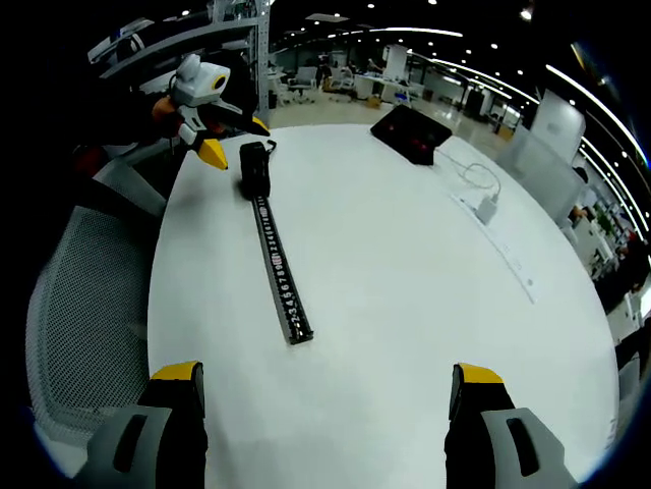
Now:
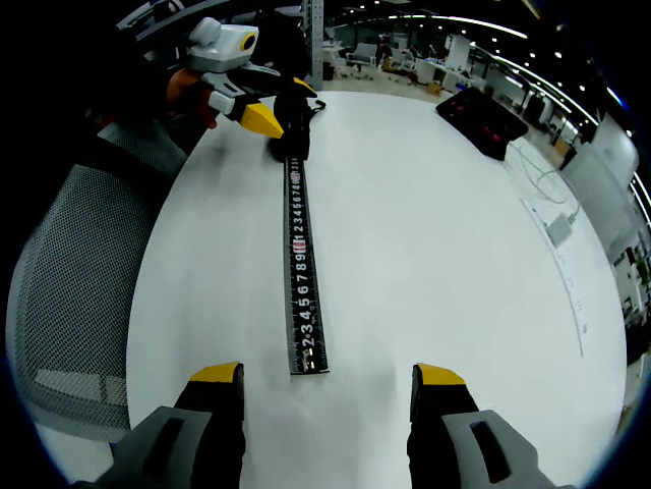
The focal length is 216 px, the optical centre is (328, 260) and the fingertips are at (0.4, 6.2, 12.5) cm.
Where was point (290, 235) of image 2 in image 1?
[269, 255]
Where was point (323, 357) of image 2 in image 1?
[307, 326]
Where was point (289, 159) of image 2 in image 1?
[256, 198]
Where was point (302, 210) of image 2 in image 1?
[274, 235]
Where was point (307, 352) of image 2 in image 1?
[296, 326]
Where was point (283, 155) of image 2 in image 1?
[250, 194]
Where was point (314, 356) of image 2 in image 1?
[301, 327]
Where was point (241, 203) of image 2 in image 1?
[222, 236]
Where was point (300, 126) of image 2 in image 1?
[262, 169]
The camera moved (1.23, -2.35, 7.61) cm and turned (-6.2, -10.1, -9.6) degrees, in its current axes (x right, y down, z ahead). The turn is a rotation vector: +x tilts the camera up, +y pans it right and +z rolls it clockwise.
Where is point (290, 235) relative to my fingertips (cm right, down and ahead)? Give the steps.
In image 1: (269, 255)
Lens distortion: small
Corrected for the turn = (269, 255) rotated by (6.2, 10.1, 9.6) degrees = (311, 226)
Disparity in x = 311 - 290 = 21 px
Pixels from centre = 311 - 328 = -17 px
Depth = (focal length * move right - pixels from centre * move ahead) / disparity = (216 * 1.23 - (-17) * 7.61) / 21 = (265.68 - (-129.37)) / 21 = 395.05 / 21 = 18.8 cm
Right of the camera = (x - centre x) * depth / focal length = (290 - 328) * 18.8 / 216 = -3.3 cm
Down from the camera = (y - centre y) * depth / focal length = (235 - 260) * 18.8 / 216 = -2.2 cm
Offset = (right, down, depth) - fingertips = (-3.3, -2.2, 18.8) - (0.4, 6.2, 12.5) = (-3.7, -8.4, 6.3) cm
Would closing now pinch that exact spot? no
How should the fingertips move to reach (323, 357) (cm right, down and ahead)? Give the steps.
In image 1: (307, 326)
Lens distortion: small
Corrected for the turn = (307, 326) rotated by (6.2, 10.1, 9.6) degrees = (337, 300)
Disparity in y = 300 - 357 = -57 px
Pixels from centre = 300 - 260 = 40 px
Depth = (focal length * move down - pixels from centre * move ahead) / disparity = (216 * (-2.35) - 40 * 7.61) / (-57) = (-507.6 - 304.4) / (-57) = -812 / (-57) = 14.2 cm
Right of the camera ≈ -0.4 cm
Down from the camera ≈ 6.9 cm
Offset = (right, down, depth) - fingertips = (-0.4, 6.9, 14.2) - (0.4, 6.2, 12.5) = (-0.8, 0.7, 1.7) cm
Would closing now pinch that exact spot? no
